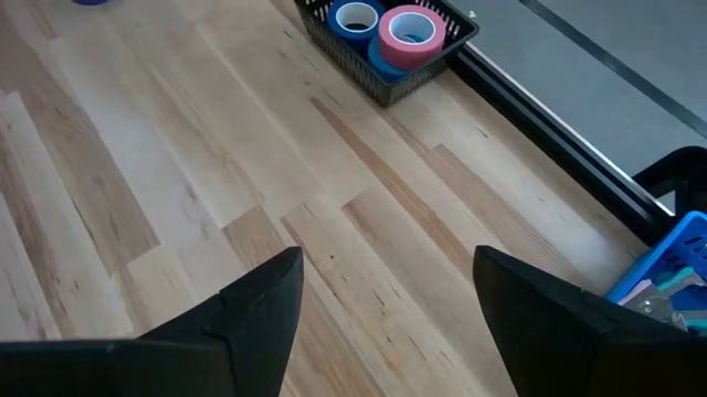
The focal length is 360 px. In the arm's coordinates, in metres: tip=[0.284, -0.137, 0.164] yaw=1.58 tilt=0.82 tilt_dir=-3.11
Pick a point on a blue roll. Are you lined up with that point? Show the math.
Blue roll: pixel (345, 15)
Going straight down, the gripper lands at: (379, 327)
Gap right in the picture ≈ -0.030 m
Gap up in the picture ≈ 0.300 m
Picture right, in the arm's axes = (cos(yaw), sin(yaw)) = (cos(1.58), sin(1.58)) = (-0.009, 1.000)
Picture up, in the arm's axes = (-sin(yaw), cos(yaw)) = (-1.000, -0.009)
Move = gap right × picture right + gap up × picture up = -0.030 × (-0.009, 1.000) + 0.300 × (-1.000, -0.009) = (-0.300, -0.033) m
Goal = tip + move = (0.284, -0.137) + (-0.300, -0.033) = (-0.016, -0.170) m
Length of the move = √((-0.300)² + (-0.033)²) = 0.302 m
Lined up (within 0.02 m)? 0.302 ≥ 0.02, so no
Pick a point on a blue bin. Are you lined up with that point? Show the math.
Blue bin: pixel (678, 253)
Going straight down, the gripper lands at: (379, 327)
Gap right in the picture ≈ 0.224 m
Gap up in the picture ≈ 0.050 m
Picture right, in the arm's axes = (cos(yaw), sin(yaw)) = (cos(1.58), sin(1.58)) = (-0.009, 1.000)
Picture up, in the arm's axes = (-sin(yaw), cos(yaw)) = (-1.000, -0.009)
Move = gap right × picture right + gap up × picture up = 0.224 × (-0.009, 1.000) + 0.050 × (-1.000, -0.009) = (-0.052, 0.224) m
Goal = tip + move = (0.284, -0.137) + (-0.052, 0.224) = (0.232, 0.087) m
Length of the move = √((-0.052)² + 0.224²) = 0.230 m
Lined up (within 0.02 m)? 0.230 ≥ 0.02, so no
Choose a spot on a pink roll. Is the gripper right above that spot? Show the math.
Pink roll: pixel (411, 27)
Going straight down, the gripper lands at: (379, 327)
Gap right in the picture ≈ 0.033 m
Gap up in the picture ≈ 0.261 m
Picture right, in the arm's axes = (cos(yaw), sin(yaw)) = (cos(1.58), sin(1.58)) = (-0.009, 1.000)
Picture up, in the arm's axes = (-sin(yaw), cos(yaw)) = (-1.000, -0.009)
Move = gap right × picture right + gap up × picture up = 0.033 × (-0.009, 1.000) + 0.261 × (-1.000, -0.009) = (-0.261, 0.031) m
Goal = tip + move = (0.284, -0.137) + (-0.261, 0.031) = (0.023, -0.106) m
Length of the move = √((-0.261)² + 0.031²) = 0.263 m
Lined up (within 0.02 m)? 0.263 ≥ 0.02, so no
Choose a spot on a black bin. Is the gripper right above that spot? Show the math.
Black bin: pixel (383, 92)
Going straight down, the gripper lands at: (379, 327)
Gap right in the picture ≈ 0.007 m
Gap up in the picture ≈ 0.197 m
Picture right, in the arm's axes = (cos(yaw), sin(yaw)) = (cos(1.58), sin(1.58)) = (-0.009, 1.000)
Picture up, in the arm's axes = (-sin(yaw), cos(yaw)) = (-1.000, -0.009)
Move = gap right × picture right + gap up × picture up = 0.007 × (-0.009, 1.000) + 0.197 × (-1.000, -0.009) = (-0.197, 0.005) m
Goal = tip + move = (0.284, -0.137) + (-0.197, 0.005) = (0.087, -0.132) m
Length of the move = √((-0.197)² + 0.005²) = 0.197 m
Lined up (within 0.02 m)? 0.197 ≥ 0.02, so no
